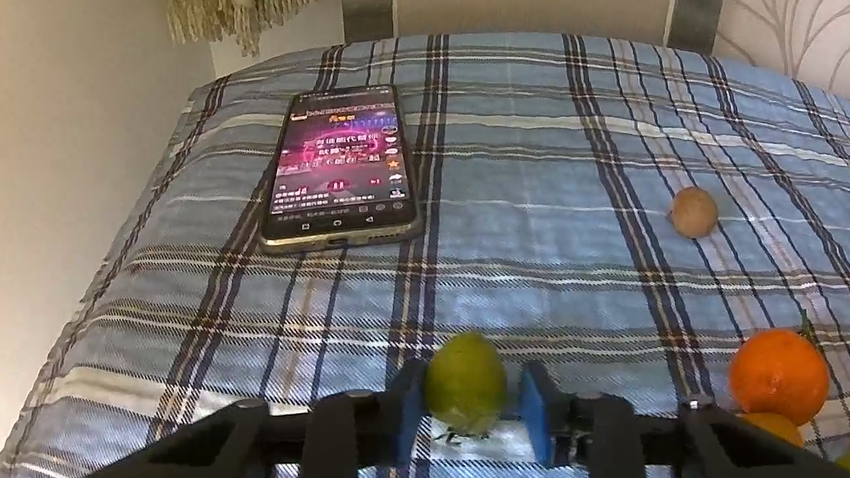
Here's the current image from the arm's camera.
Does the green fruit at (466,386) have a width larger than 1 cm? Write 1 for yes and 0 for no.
1
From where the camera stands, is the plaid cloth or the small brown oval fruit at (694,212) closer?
small brown oval fruit
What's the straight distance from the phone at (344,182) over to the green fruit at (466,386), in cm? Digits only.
14.4
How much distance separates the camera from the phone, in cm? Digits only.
24.4
